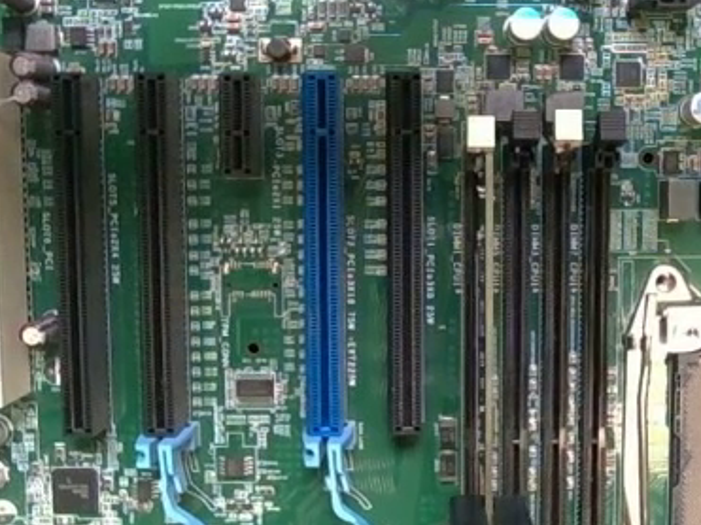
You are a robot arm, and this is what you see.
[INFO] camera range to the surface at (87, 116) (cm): 19.2
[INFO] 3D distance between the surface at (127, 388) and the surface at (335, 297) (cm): 6.1
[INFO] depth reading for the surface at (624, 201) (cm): 18.7
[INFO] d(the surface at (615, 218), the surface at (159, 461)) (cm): 13.0
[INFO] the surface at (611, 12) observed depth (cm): 18.3
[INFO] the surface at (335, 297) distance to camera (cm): 19.0
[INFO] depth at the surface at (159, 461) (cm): 18.9
